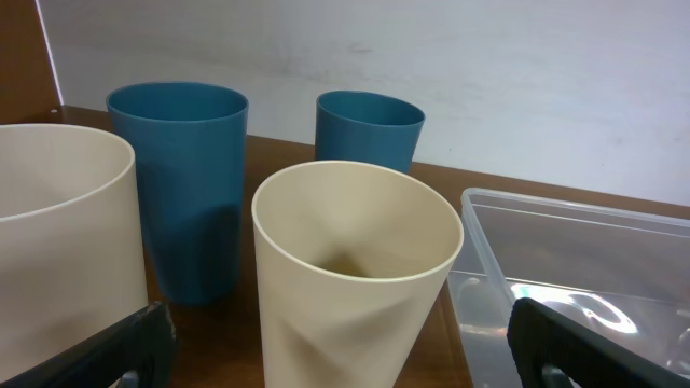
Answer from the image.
The left-right offset of the container near <593, 259> with respect to the end effector is 259 millimeters right.
The lateral correction needed for the blue cup near <180, 154> is to the left.
The along-axis distance from the fingertips to the blue cup near <180, 154> works out to 135 millimeters.
The container near <593, 259> has a depth from the camera of 363 millimeters.
